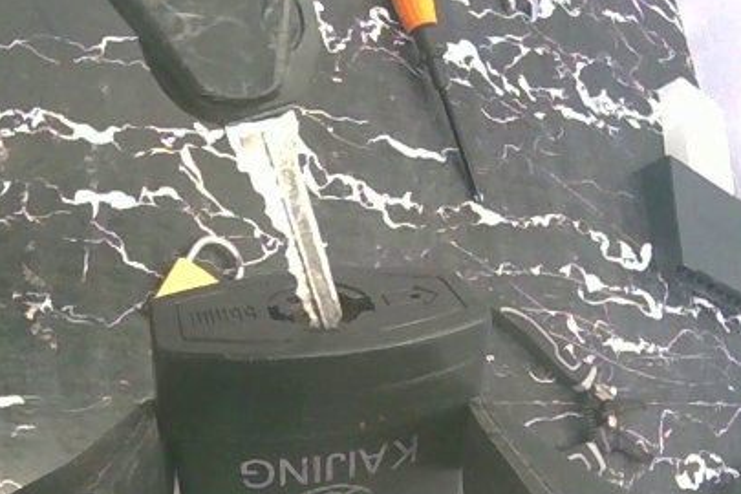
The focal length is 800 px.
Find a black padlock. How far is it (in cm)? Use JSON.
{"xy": [308, 416], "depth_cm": 12.5}
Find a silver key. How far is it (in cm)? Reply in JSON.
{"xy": [266, 139], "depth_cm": 11.8}
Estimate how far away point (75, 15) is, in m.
0.385
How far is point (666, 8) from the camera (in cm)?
79.2
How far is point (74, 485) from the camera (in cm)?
9.9
